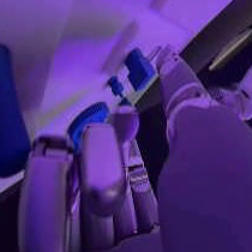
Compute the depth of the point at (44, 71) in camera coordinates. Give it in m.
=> 0.102 m
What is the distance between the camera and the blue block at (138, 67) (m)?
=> 0.140 m
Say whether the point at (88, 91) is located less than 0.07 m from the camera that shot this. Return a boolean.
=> False
